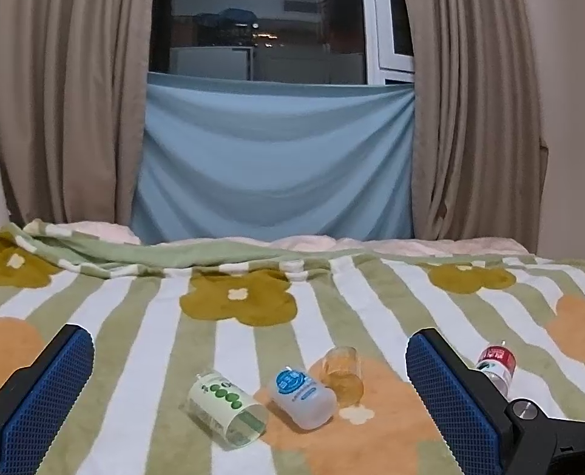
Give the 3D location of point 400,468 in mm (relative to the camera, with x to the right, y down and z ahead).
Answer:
(123, 247, 336)

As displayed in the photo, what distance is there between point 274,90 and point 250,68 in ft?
0.685

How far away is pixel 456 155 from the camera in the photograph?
1348 millimetres

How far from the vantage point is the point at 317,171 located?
1386 mm

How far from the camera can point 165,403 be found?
429 mm

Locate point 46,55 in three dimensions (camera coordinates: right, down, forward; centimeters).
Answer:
(-72.3, -54.8, 84.4)

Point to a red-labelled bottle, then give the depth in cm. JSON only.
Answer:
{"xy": [498, 366], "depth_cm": 47.0}

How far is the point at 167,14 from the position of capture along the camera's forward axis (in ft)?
4.116

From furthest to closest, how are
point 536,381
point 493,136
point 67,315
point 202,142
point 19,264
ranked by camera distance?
point 493,136 > point 202,142 > point 19,264 > point 67,315 > point 536,381

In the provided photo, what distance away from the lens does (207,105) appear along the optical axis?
1216 mm

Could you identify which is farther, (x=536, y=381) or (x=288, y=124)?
(x=288, y=124)

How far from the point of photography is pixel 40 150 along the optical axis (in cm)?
93.7

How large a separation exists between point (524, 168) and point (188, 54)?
5.022 feet

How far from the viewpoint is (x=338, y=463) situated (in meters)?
0.350

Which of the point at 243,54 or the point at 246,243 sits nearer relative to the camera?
the point at 246,243

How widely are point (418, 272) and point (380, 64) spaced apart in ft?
3.092

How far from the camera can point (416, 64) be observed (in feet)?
4.287

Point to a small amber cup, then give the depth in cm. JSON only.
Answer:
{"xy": [345, 373], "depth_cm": 47.9}

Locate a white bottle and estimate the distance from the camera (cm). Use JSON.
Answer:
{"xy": [304, 396], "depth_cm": 40.6}

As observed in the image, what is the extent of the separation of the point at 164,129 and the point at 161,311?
771mm
